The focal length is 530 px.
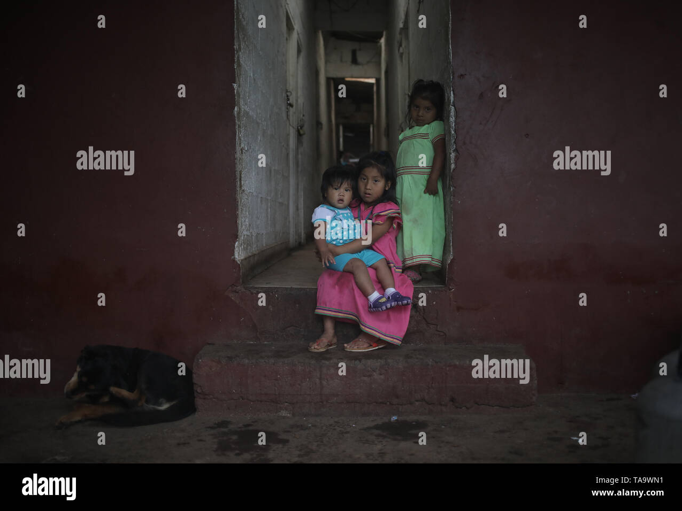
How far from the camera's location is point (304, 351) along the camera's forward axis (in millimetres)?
3384

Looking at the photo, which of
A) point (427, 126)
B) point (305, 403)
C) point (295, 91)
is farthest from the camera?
point (295, 91)

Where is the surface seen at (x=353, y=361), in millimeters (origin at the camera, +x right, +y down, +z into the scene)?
(78, 637, 3222)

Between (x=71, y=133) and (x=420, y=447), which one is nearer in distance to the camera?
(x=420, y=447)

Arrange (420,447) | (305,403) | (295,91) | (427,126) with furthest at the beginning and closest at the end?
(295,91) > (427,126) > (305,403) > (420,447)

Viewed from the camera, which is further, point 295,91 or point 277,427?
point 295,91

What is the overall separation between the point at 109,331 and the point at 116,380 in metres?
0.60

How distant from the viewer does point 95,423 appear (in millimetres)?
3118

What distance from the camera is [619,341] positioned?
140 inches

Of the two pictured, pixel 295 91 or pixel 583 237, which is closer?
pixel 583 237

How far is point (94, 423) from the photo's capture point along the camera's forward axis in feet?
10.2

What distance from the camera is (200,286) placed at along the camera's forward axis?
3.59 m

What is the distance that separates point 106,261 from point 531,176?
2.90 metres

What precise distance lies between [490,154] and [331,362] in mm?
1709

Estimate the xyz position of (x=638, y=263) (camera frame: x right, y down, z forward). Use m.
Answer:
(1.97, 0.05, 3.52)

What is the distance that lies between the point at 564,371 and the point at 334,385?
159cm

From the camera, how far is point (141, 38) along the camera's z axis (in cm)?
354

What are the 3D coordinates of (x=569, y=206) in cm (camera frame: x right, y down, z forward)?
(152, -33, 354)

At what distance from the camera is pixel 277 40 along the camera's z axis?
5.89m

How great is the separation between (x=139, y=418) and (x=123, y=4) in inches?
105

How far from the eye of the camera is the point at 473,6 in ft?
11.5

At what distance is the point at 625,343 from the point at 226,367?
8.54ft

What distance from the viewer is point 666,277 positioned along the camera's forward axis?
11.5 feet
